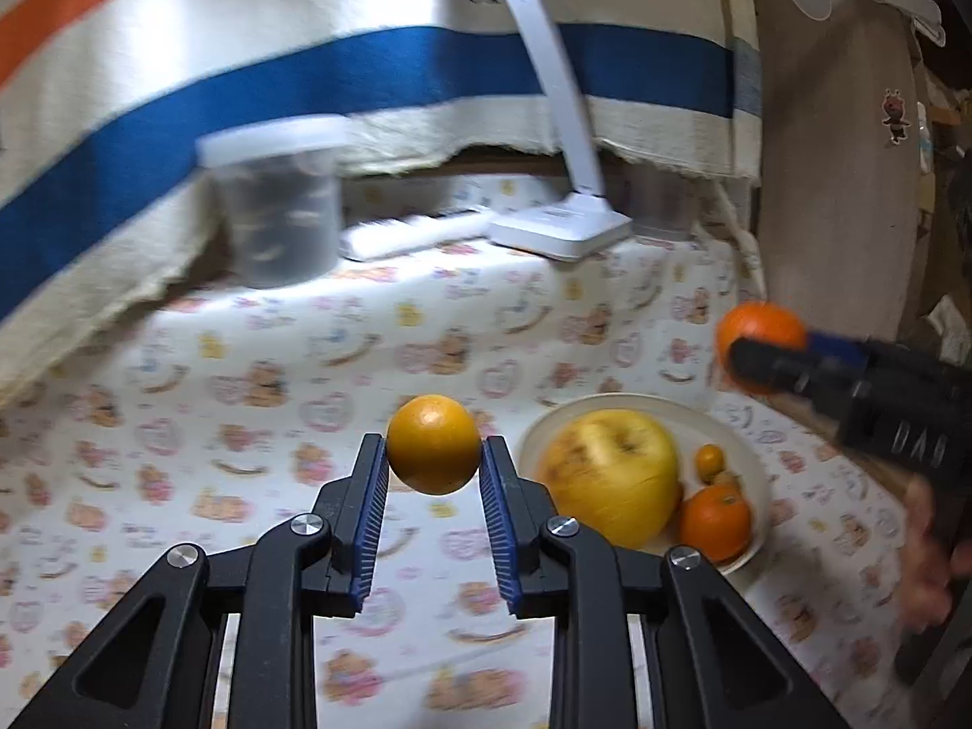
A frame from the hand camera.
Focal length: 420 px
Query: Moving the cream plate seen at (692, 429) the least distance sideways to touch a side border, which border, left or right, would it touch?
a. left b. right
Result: b
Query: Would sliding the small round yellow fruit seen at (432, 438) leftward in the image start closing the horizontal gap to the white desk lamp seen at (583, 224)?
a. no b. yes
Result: a
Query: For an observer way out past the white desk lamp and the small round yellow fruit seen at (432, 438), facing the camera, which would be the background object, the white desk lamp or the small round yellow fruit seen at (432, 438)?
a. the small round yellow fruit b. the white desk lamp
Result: a
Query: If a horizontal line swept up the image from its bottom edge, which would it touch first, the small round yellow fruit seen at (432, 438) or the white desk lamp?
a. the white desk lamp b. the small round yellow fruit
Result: b
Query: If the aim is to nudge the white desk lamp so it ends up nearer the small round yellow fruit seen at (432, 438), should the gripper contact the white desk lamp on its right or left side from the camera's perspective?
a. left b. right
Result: b
